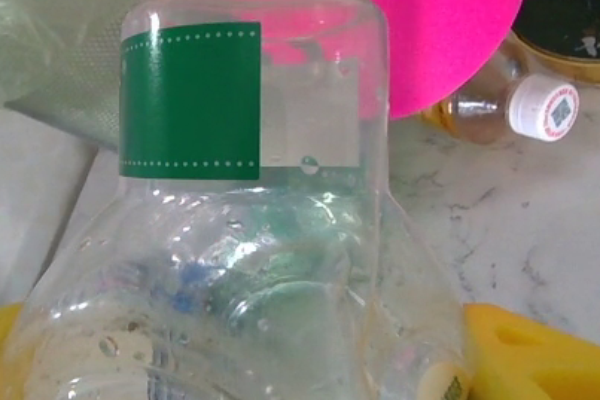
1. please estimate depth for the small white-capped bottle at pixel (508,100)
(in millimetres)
Approximately 285 millimetres.
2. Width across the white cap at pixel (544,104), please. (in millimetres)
Approximately 33 millimetres.
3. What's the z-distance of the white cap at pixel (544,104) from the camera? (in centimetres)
Approximately 27.1 centimetres.
